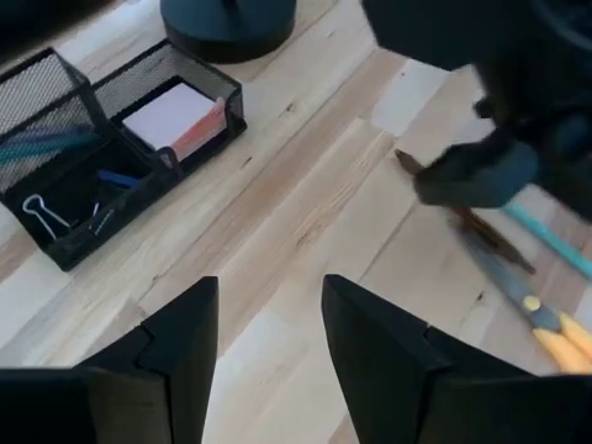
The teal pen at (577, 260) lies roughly 0.315 m from the fingertips.
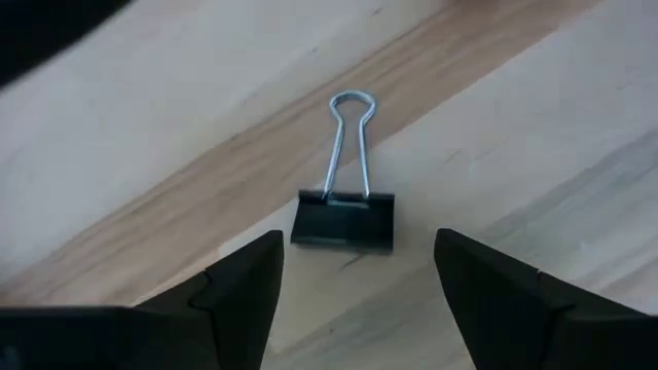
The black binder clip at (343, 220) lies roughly 0.011 m from the fingertips.
